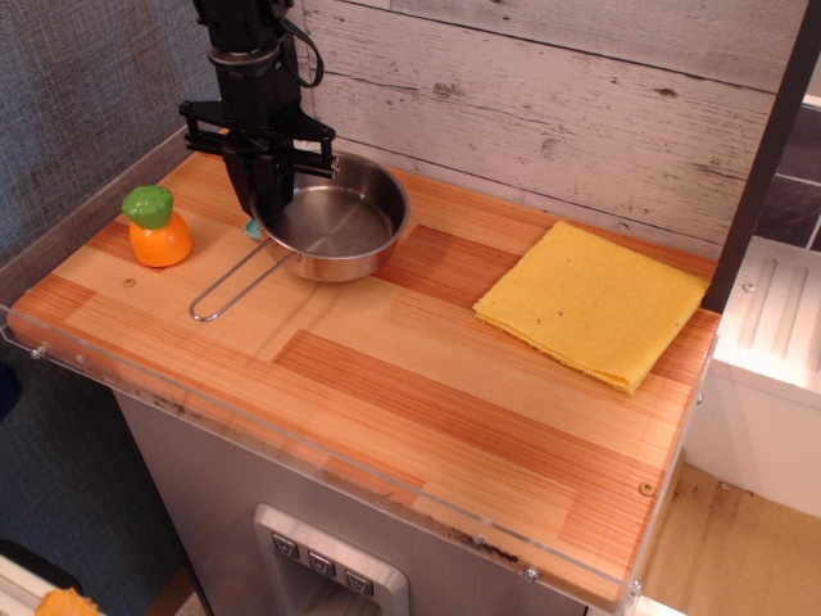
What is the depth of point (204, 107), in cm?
47.3
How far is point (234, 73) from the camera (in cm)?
43.1
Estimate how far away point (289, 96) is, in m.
0.461
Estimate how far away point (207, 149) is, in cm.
48.5
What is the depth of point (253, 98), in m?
0.437
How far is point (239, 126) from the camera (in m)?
0.454
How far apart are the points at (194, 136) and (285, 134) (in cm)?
7.2
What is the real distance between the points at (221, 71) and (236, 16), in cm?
3.6
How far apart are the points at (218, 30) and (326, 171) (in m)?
0.096
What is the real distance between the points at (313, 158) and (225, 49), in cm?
7.7
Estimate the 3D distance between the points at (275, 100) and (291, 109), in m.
0.020
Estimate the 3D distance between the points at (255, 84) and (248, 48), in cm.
1.9
